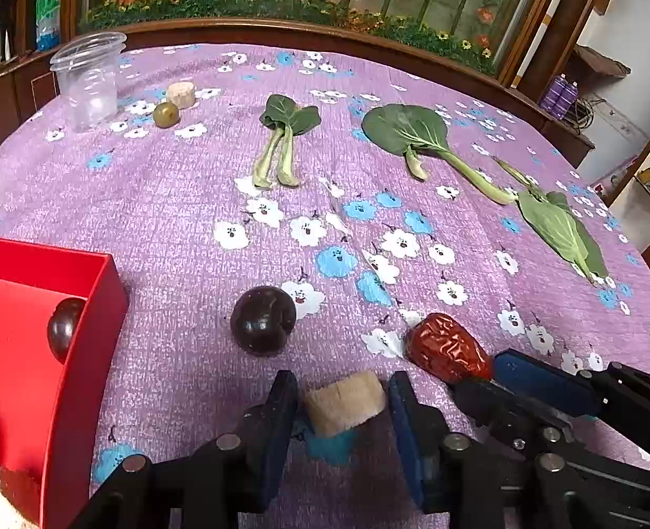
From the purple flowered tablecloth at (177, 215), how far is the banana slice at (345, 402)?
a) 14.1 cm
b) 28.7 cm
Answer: a)
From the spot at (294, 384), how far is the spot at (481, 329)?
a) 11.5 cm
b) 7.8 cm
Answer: a)
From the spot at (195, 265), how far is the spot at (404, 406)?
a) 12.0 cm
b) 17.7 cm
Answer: a)
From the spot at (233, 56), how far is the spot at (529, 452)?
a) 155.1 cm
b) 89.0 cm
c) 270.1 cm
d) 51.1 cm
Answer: d)
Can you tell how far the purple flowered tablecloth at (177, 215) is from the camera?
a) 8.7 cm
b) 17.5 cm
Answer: b)
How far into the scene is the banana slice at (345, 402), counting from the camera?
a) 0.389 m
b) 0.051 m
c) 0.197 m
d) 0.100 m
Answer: d)
